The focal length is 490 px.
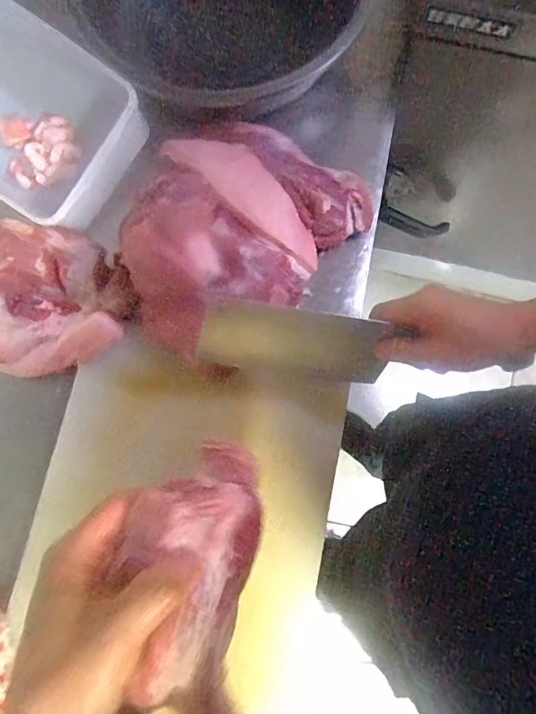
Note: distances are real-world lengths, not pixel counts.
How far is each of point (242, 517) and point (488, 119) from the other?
631 mm

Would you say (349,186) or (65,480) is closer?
(65,480)

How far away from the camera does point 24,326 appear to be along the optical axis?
1.755 feet

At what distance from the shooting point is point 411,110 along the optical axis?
0.664m

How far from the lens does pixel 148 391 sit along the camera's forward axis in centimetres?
53.6

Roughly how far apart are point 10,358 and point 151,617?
377 mm

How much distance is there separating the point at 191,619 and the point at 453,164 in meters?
0.737

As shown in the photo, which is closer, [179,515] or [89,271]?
[179,515]

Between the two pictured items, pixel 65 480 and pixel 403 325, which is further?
pixel 65 480

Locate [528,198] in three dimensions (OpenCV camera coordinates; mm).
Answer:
(423, -258, 792)

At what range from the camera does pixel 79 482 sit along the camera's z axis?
1.668 ft

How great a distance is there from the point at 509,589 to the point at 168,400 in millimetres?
362

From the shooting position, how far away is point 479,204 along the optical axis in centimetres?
83.1

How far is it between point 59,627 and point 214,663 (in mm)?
117

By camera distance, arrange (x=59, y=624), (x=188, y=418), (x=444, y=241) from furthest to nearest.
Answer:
1. (x=444, y=241)
2. (x=188, y=418)
3. (x=59, y=624)

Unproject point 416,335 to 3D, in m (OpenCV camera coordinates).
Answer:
(0.124, -0.018, 0.410)

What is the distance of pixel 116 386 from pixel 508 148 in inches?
24.85

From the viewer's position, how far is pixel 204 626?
0.281 m

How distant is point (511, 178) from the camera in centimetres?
76.1

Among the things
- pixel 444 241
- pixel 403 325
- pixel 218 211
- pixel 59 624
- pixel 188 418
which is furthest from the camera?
pixel 444 241

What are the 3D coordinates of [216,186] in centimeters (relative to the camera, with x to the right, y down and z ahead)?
(-5.3, -17.4, 49.9)

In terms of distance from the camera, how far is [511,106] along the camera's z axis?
61.6cm

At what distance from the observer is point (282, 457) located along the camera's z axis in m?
0.518
